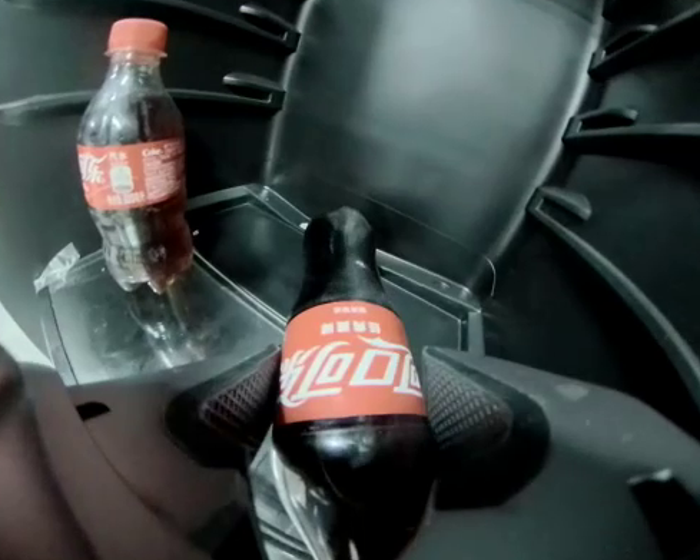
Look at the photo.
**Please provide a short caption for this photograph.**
A gripper holds one cola bottle while another stands nearby against a black, ribbed surface.

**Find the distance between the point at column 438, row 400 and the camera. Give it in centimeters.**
8.1 centimetres

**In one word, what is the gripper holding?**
Bottle

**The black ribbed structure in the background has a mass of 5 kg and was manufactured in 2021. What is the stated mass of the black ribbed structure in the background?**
5 kg

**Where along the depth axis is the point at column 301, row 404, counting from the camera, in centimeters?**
7.2 centimetres

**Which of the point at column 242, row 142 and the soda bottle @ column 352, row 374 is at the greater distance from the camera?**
the point at column 242, row 142

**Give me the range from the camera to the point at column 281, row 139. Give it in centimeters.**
22.3 centimetres

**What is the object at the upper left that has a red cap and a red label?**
A Coca-Cola bottle

